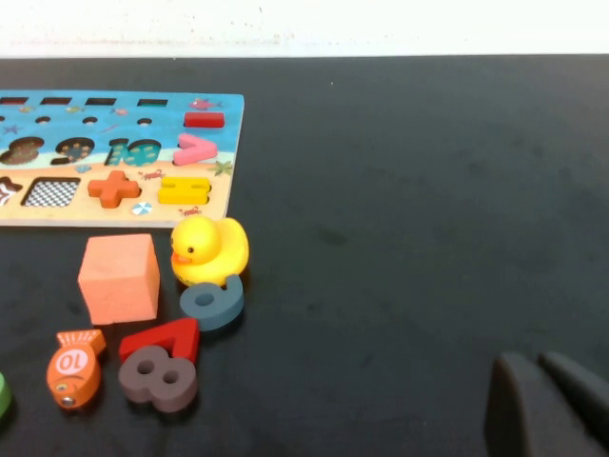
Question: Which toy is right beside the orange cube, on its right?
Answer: The yellow duck

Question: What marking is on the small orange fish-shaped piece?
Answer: It has the number 10 on it in white.

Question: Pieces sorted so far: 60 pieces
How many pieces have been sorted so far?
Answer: 60 pieces

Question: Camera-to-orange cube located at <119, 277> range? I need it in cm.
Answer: 30.7

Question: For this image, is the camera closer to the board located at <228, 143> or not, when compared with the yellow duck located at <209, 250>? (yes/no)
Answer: No.

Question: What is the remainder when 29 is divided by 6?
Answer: 5

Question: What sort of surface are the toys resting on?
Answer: A plain black surface

